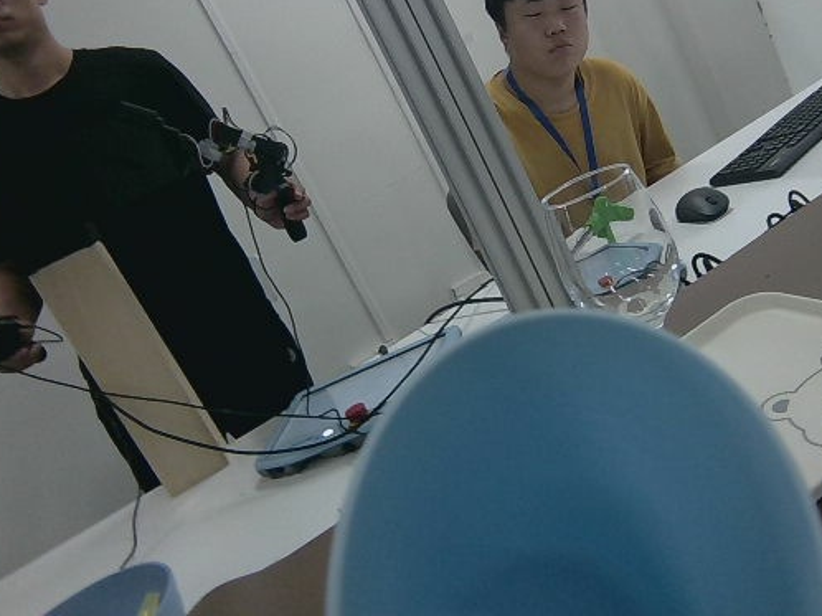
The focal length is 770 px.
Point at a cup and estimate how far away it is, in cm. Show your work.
Pixel: (614, 253)
Opposite edges: (561, 274), (668, 230)
Size in the image = √((668 − 561)² + (274 − 230)²) = 116 px
Actual size ≈ 7.3 cm
Depth = focal length × actual size ÷ size in the image = 770 × 7.3 ÷ 116 = 48.5 cm
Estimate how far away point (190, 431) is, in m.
1.15
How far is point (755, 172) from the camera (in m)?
1.26
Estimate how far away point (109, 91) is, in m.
1.30
